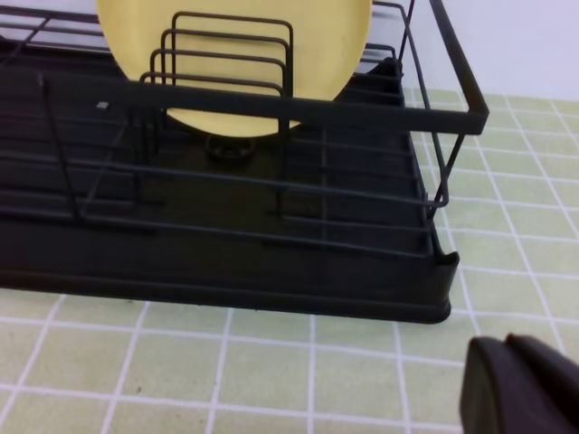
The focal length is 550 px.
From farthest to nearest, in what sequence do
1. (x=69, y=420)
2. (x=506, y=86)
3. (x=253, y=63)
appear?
1. (x=506, y=86)
2. (x=253, y=63)
3. (x=69, y=420)

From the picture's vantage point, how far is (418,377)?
312 mm

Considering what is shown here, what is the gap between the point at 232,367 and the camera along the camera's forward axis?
1.004 feet

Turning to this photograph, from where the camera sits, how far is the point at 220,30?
0.418 m

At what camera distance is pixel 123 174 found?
1.317 ft

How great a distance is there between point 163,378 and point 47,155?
0.697 feet

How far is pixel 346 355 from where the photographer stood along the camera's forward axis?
1.045 feet

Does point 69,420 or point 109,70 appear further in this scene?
point 109,70

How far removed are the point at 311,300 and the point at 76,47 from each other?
37.3 centimetres

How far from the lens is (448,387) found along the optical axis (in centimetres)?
30.9

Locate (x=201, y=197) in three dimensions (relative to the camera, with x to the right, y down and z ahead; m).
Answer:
(-0.057, -0.025, 0.395)

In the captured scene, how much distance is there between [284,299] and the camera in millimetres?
337

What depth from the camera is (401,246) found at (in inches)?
14.71

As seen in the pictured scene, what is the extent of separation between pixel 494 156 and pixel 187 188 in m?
0.286

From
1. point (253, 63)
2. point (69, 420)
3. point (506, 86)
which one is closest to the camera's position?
point (69, 420)

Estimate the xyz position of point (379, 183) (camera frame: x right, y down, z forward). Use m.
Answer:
(0.077, -0.039, 0.428)

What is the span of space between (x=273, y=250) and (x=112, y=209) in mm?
114

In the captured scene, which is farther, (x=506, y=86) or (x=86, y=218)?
(x=506, y=86)

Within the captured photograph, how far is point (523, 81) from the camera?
0.600 metres

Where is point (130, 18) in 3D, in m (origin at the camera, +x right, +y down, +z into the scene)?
(-0.111, -0.158, 0.410)

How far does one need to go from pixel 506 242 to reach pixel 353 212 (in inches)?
4.64

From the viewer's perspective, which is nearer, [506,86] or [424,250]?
[424,250]

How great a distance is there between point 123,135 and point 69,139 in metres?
0.041
